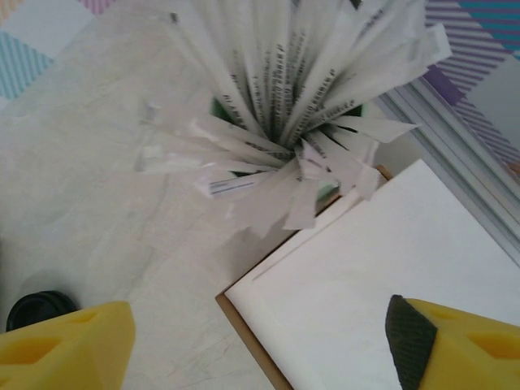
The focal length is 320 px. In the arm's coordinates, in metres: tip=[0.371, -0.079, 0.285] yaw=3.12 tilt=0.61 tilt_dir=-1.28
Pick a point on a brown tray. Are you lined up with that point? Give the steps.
Brown tray: at (253, 344)
Where the gripper would land, going straight down: (309, 258)
Gap right in the image: about -0.056 m
Gap up in the image: about -0.083 m
Image right, in the arm's axes = (cos(yaw), sin(yaw)) = (cos(3.12), sin(3.12)) = (-1.000, 0.022)
Image up, in the arm's axes = (-sin(yaw), cos(yaw)) = (-0.022, -1.000)
Move = gap right * image right + gap up * image up = -0.056 * (-1.000, 0.022) + (-0.083) * (-0.022, -1.000) = (0.058, 0.082) m
Goal = tip + move = (0.371, -0.079) + (0.058, 0.082) = (0.429, 0.003) m
Distance to move = sqrt(0.058^2 + 0.082^2) = 0.100 m
Lined up (within 0.02 m)? 0.100 >= 0.02, so no
